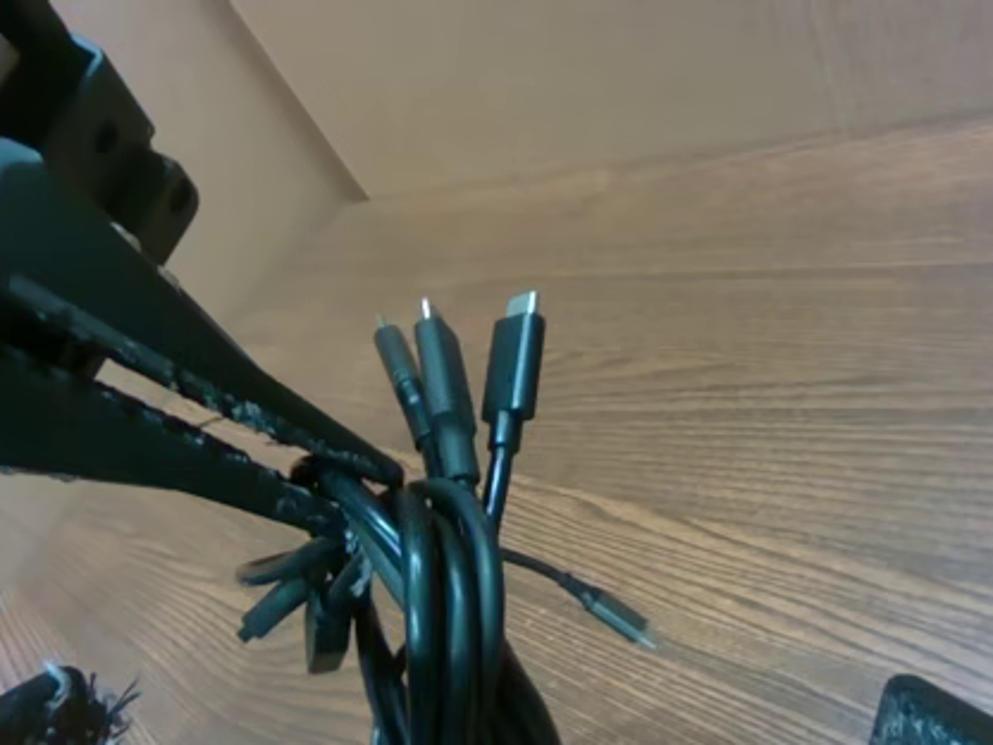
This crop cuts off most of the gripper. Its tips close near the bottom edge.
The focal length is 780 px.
Where is the black plug seen at x=445, y=373 vertically relative to where my hand is pointing, in the wrist camera image (mm)? Digits only. Positive means up.
+19
How far do the fingertips need to slide left or right to match up with the black plug seen at x=445, y=373 (mm)? Digits only. Count right as positive.
-11
At what distance from the camera does the black plug seen at x=445, y=373 appear (mm)? Digits only.
147
